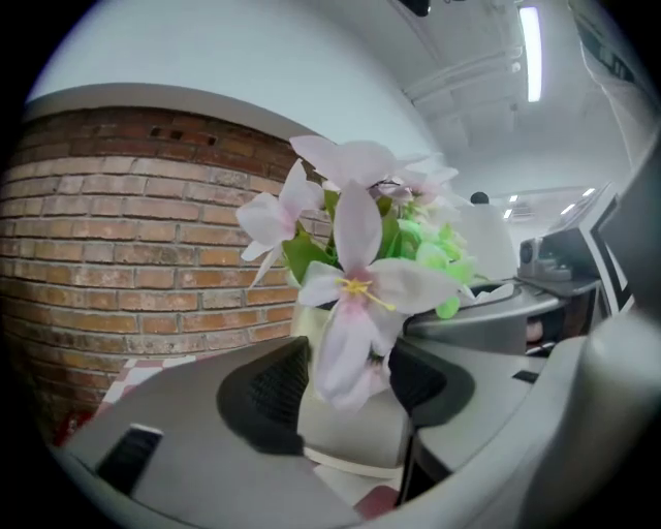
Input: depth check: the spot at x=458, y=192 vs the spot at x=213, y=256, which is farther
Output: the spot at x=458, y=192
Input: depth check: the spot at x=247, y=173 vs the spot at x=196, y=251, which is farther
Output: the spot at x=247, y=173
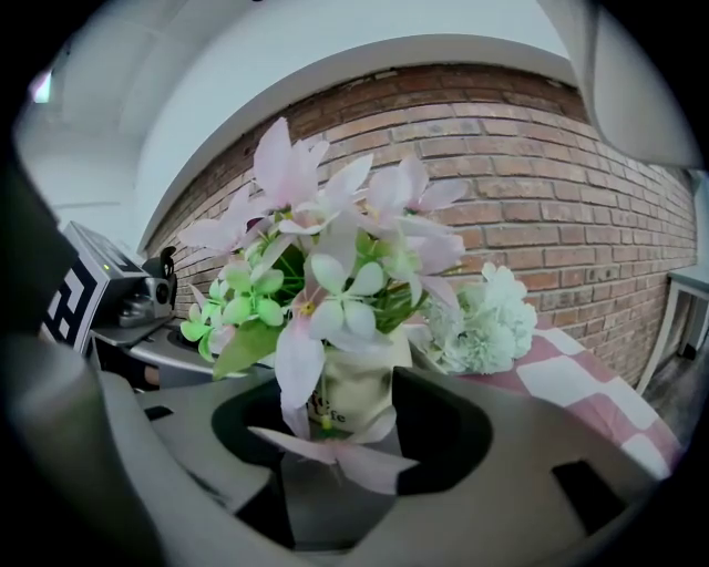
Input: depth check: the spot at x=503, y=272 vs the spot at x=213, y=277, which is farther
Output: the spot at x=213, y=277
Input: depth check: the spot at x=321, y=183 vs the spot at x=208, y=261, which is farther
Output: the spot at x=208, y=261
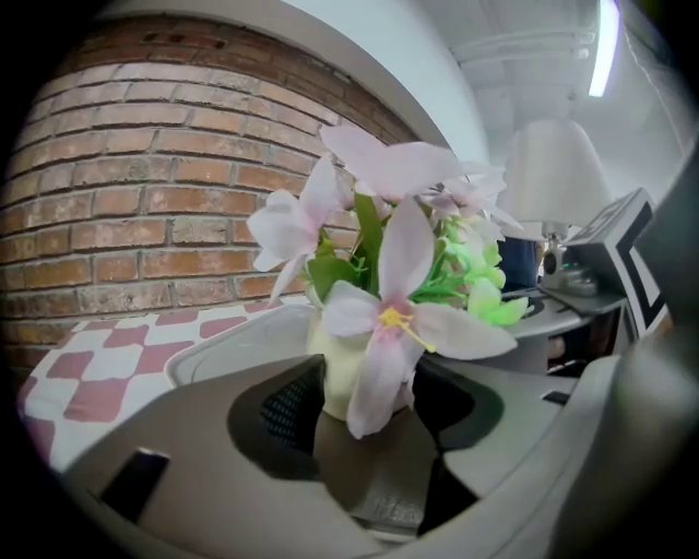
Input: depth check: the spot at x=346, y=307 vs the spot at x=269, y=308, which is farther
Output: the spot at x=269, y=308
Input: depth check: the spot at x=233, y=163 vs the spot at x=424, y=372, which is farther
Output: the spot at x=233, y=163
